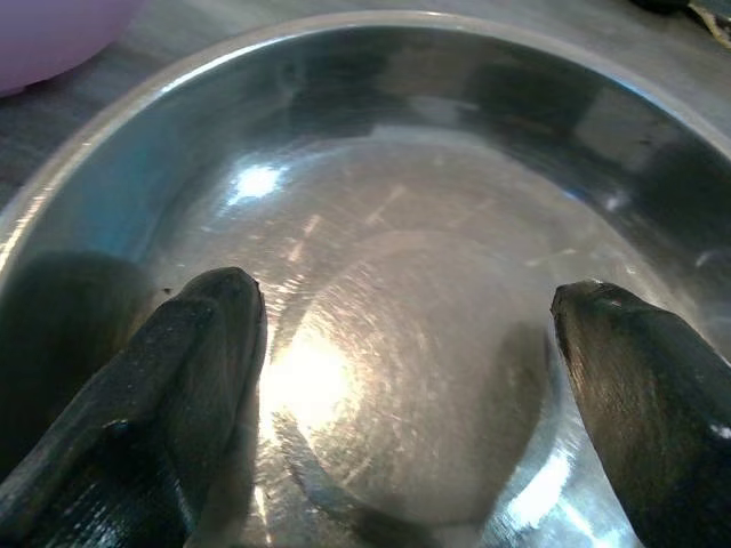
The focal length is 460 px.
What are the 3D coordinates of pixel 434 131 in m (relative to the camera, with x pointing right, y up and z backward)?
(0.020, 0.040, -0.136)

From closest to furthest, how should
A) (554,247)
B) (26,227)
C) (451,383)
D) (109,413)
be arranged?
(109,413) < (26,227) < (451,383) < (554,247)

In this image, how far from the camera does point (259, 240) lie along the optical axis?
119 mm

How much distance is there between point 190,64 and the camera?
10.9 centimetres

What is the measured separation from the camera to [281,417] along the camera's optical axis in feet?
0.318

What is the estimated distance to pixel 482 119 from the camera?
0.439 ft

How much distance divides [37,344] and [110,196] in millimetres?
34

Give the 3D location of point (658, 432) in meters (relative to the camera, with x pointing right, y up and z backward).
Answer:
(0.042, -0.023, -0.065)

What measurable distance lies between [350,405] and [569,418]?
0.051 metres

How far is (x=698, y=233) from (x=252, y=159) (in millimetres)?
123

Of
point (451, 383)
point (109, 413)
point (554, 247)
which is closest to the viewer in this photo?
point (109, 413)

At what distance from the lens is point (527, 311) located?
121 millimetres

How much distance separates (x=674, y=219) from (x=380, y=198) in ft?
0.274

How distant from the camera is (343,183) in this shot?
0.130 metres

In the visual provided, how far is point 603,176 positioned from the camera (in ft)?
0.442

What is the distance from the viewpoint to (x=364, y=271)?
0.119 m

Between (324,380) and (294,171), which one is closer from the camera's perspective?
(324,380)

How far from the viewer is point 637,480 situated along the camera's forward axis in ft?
0.234

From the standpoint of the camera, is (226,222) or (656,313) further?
(226,222)

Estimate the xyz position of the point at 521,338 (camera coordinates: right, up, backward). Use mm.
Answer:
(39, -17, -116)

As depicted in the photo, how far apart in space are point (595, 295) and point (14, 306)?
0.341ft

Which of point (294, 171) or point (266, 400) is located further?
point (294, 171)

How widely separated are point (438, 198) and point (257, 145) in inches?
2.07
